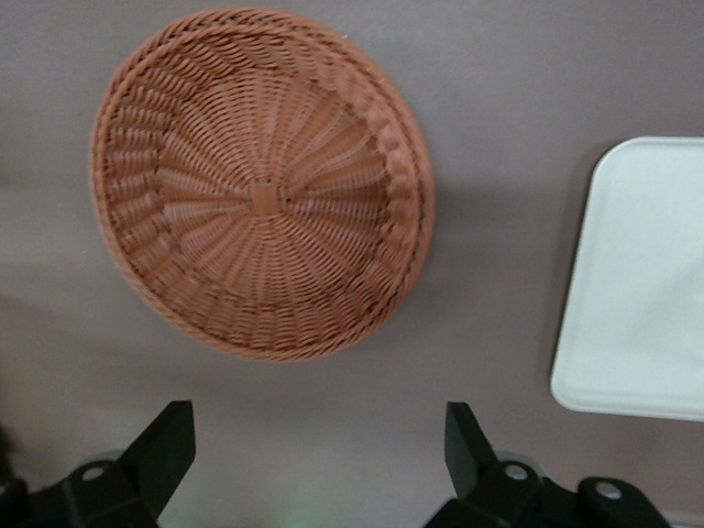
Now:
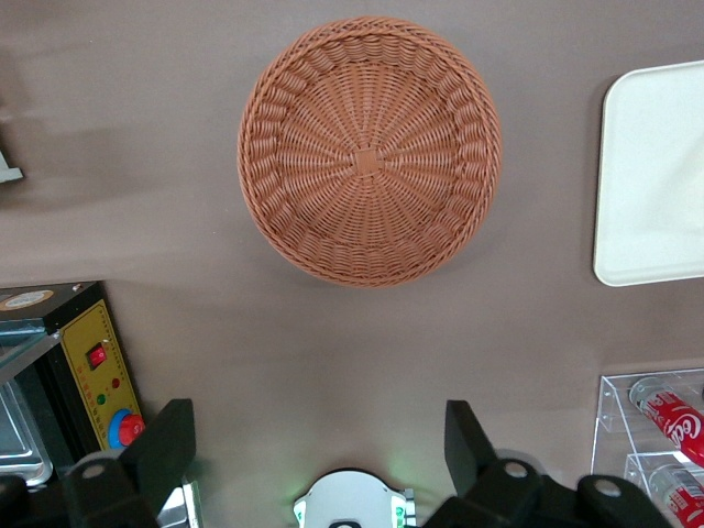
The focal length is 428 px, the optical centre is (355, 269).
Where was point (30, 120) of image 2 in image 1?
out of view
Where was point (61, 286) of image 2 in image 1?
out of view
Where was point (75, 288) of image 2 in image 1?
out of view
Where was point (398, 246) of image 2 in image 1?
[299, 311]
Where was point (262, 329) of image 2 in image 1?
[137, 373]
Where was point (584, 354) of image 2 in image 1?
hidden
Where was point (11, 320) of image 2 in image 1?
out of view
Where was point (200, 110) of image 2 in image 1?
[70, 99]
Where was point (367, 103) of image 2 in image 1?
[273, 125]
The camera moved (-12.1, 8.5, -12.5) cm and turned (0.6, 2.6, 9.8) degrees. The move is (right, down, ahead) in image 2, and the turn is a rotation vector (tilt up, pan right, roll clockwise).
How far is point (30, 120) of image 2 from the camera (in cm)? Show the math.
In image 1: out of view, so can't triangulate
Depth by eye ≈ 51.8 cm
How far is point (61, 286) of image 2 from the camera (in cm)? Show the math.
In image 1: out of view, so can't triangulate
Depth by eye ≈ 57.2 cm
